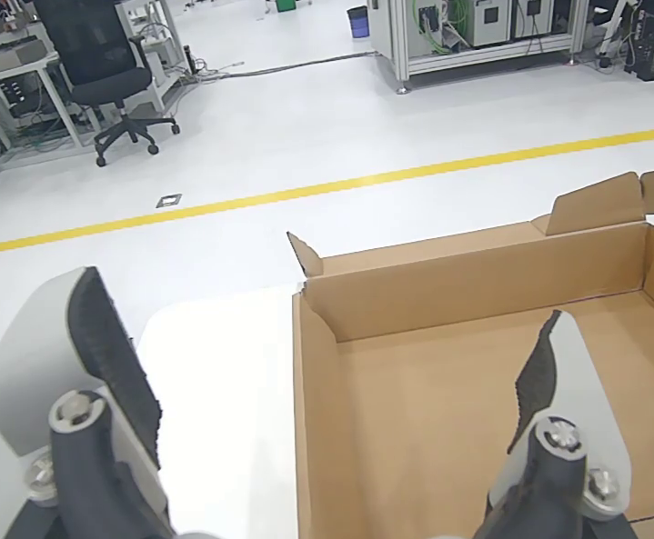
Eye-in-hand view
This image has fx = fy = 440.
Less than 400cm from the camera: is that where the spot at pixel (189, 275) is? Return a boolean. True
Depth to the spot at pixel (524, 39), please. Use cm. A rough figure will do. 294cm
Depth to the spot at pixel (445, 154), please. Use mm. 2241mm
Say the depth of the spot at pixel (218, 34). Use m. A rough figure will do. 5.07m
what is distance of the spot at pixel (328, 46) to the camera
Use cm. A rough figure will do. 407cm
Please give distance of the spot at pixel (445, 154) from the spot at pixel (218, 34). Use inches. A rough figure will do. 158in
